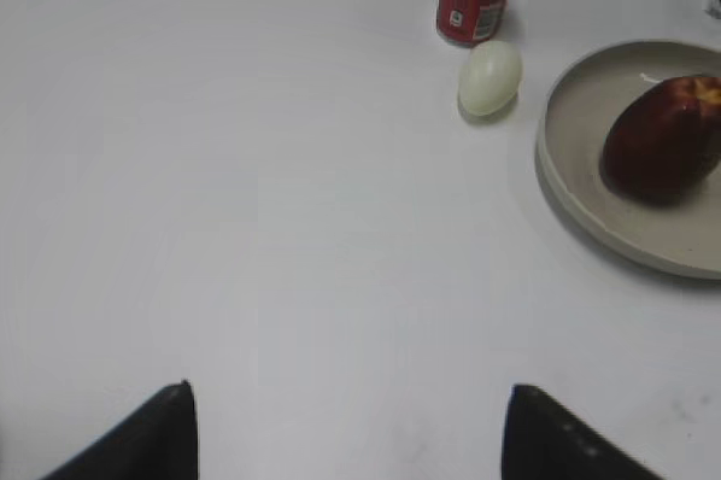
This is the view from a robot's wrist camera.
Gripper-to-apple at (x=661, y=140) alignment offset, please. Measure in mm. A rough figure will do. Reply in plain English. In the plane normal to the approach direction, the tool must move to align with the apple at (x=661, y=140) by 204 millimetres right and 18 millimetres up.
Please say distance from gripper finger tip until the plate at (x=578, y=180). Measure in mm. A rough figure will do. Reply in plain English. The straight-line distance between the gripper tips and the plate at (x=578, y=180) is 370 millimetres.
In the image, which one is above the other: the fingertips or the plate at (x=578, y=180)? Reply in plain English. In the image, the plate at (x=578, y=180) is above the fingertips.
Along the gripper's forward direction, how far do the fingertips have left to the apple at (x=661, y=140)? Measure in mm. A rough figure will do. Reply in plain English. The approach depth from the fingertips to the apple at (x=661, y=140) is about 290 millimetres.
